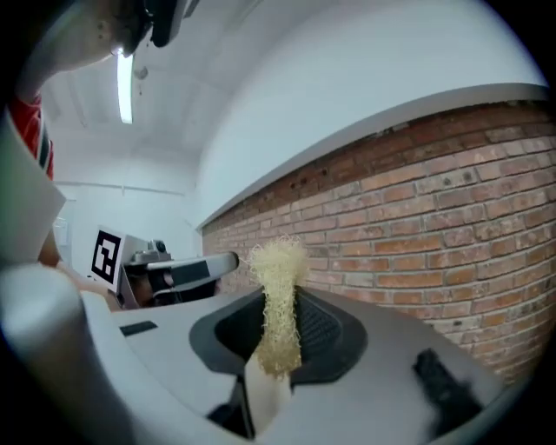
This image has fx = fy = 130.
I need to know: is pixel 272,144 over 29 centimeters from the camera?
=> yes
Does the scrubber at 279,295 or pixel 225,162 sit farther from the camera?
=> The farther one is pixel 225,162.
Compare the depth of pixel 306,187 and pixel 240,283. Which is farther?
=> Pixel 240,283, I'd say.
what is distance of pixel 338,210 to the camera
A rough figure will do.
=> About 53 centimeters.
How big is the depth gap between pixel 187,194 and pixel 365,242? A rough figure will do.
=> Looks like 198 centimeters.
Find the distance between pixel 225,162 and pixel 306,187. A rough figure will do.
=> 97 centimeters or so.
